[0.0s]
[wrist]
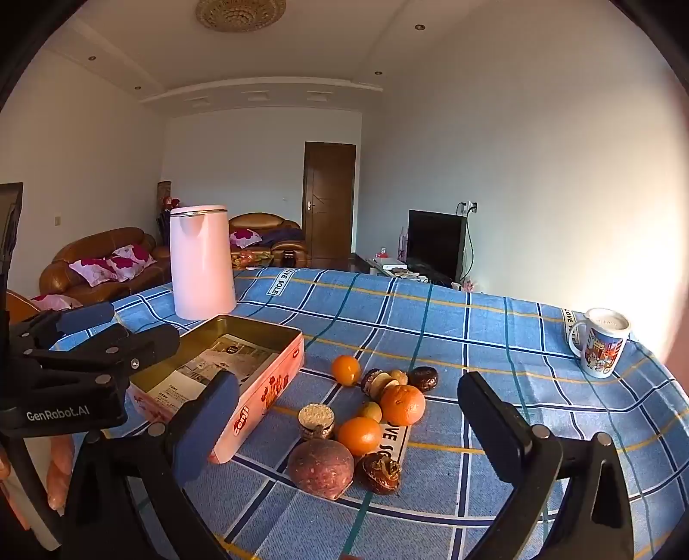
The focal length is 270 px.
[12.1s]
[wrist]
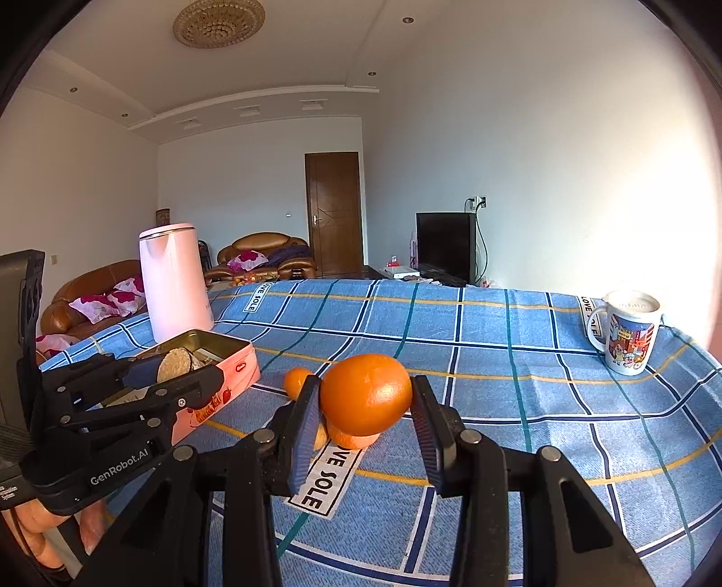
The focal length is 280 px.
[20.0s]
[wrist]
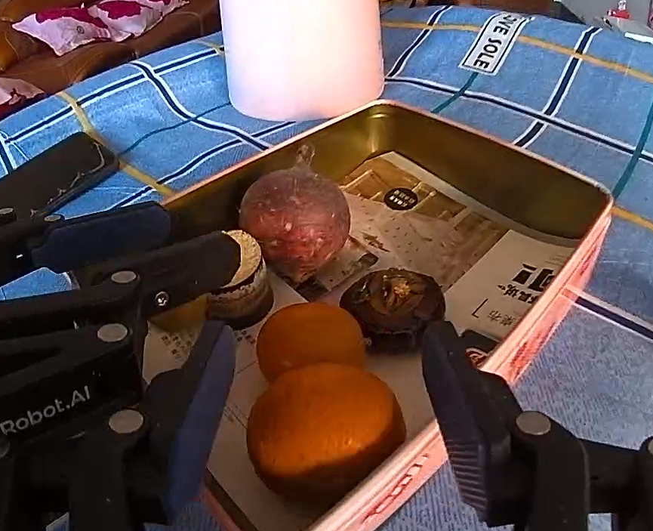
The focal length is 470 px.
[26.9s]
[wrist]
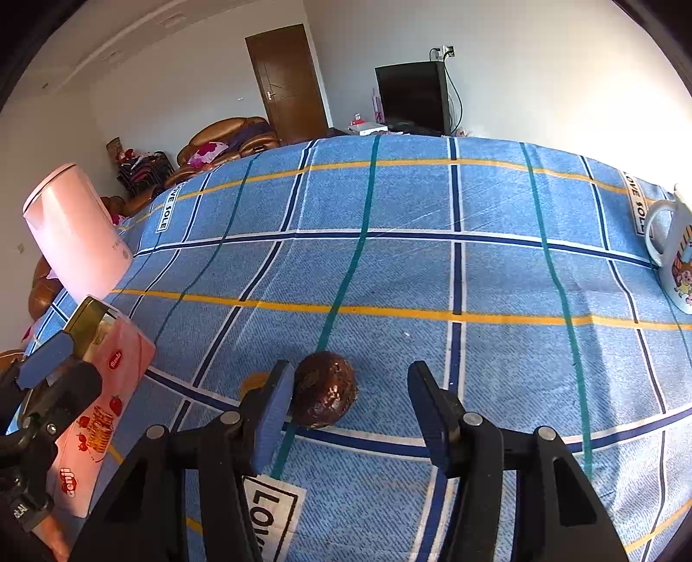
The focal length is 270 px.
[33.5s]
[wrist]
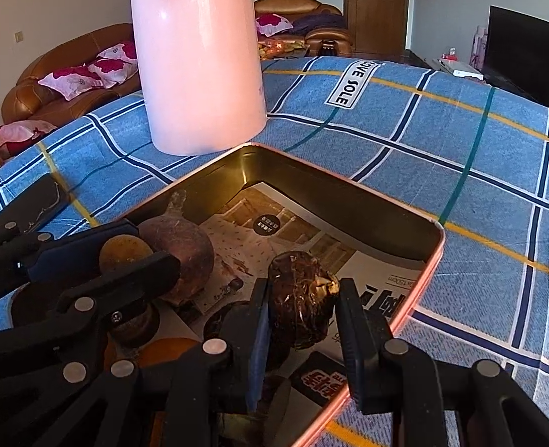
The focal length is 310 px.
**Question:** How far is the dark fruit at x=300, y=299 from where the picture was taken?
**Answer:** Depth: 102 mm.

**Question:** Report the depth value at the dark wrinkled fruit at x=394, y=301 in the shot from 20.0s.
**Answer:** Its depth is about 178 mm.

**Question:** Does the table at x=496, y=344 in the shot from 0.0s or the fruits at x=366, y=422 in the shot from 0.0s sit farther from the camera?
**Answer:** It would be the table.

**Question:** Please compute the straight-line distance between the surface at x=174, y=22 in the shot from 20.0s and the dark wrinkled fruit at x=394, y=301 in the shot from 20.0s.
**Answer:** Best guess: 2690 mm.

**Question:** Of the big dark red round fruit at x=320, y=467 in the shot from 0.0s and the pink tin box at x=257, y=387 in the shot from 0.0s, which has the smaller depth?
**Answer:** It looks like the big dark red round fruit is nearer.

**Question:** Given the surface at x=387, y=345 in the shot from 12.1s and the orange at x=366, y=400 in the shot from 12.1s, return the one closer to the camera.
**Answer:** The orange at x=366, y=400 in the shot from 12.1s, it seems.

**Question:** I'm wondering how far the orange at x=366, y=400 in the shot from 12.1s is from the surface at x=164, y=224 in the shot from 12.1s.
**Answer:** Somewhere around 4981 mm.

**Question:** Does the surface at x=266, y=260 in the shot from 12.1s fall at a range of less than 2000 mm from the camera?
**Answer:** no

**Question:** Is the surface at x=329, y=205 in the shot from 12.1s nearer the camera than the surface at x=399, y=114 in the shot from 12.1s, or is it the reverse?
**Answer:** That would be the surface at x=399, y=114 in the shot from 12.1s.

